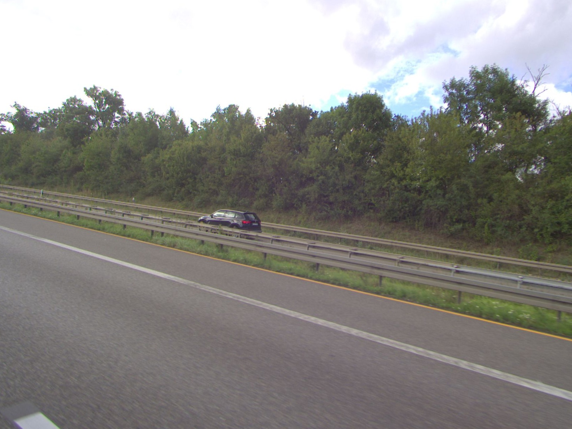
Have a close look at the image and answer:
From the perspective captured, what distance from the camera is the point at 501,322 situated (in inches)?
287

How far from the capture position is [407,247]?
23.4m

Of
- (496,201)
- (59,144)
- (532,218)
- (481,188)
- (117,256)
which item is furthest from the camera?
(59,144)

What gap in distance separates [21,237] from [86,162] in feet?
145

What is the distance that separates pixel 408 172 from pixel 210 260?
1955 cm

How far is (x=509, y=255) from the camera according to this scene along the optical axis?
2070cm

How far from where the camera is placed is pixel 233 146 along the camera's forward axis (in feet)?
122

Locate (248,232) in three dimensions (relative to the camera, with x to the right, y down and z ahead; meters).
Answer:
(-1.90, 0.87, 17.99)

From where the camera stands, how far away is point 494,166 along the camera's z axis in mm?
25466

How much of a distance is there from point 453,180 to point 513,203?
417 centimetres

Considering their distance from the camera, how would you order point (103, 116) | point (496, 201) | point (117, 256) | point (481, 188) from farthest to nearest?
1. point (103, 116)
2. point (481, 188)
3. point (496, 201)
4. point (117, 256)

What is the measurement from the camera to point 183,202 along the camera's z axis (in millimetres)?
37607

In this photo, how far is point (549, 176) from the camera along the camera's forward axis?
866 inches

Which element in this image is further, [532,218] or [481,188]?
[481,188]

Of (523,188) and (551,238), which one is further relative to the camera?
(523,188)

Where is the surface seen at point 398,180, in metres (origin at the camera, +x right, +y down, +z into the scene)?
(8.75, -2.57, 27.12)

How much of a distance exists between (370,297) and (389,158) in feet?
70.4

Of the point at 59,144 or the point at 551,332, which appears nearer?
the point at 551,332

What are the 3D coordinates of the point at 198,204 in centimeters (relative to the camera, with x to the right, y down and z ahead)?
(-878, -95, 3613)

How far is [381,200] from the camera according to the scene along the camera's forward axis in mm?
26760

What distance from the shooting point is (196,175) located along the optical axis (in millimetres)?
38678

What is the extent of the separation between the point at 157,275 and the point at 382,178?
75.3 ft

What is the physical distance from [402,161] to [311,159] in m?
7.79
